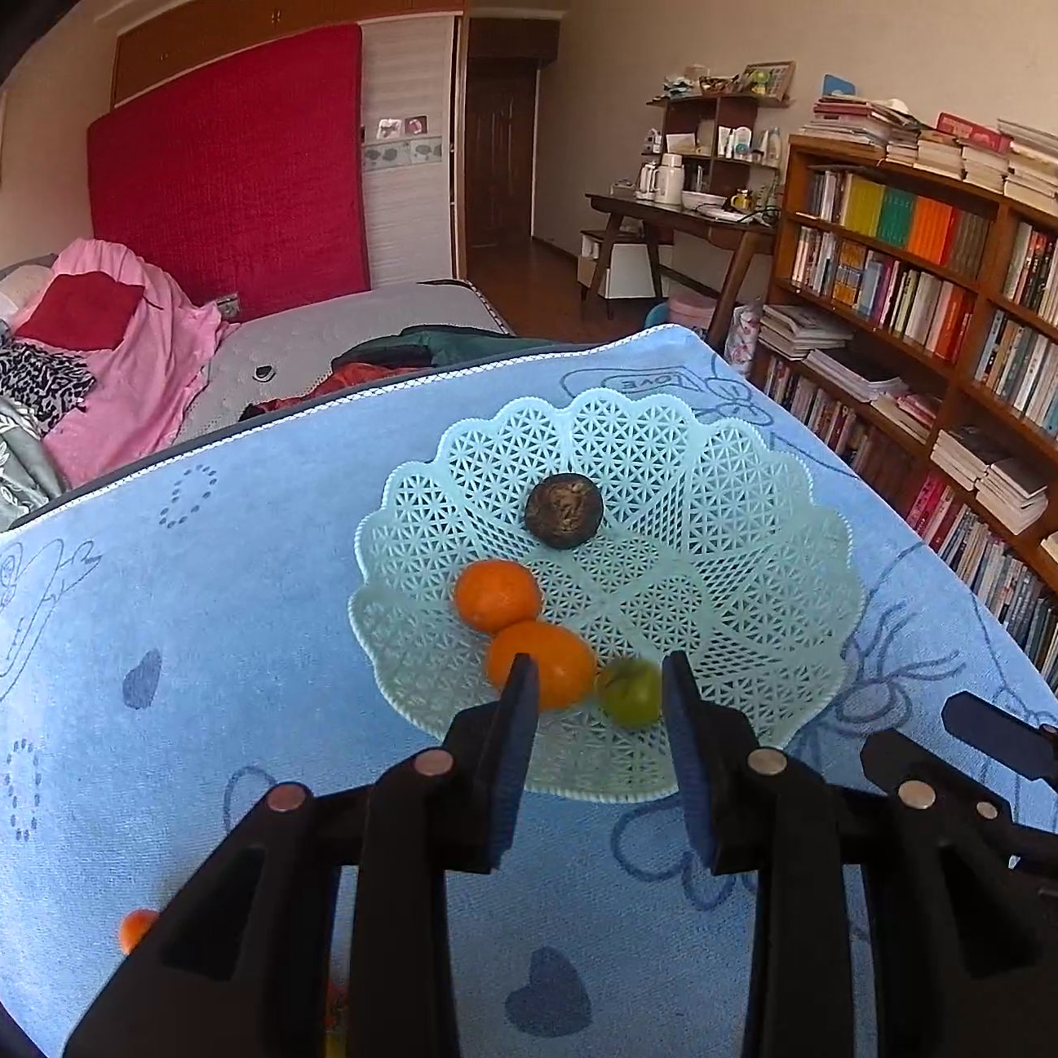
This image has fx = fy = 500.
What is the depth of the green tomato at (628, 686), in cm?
19.7
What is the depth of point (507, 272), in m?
3.49
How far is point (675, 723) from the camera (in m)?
0.10
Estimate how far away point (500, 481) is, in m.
0.27
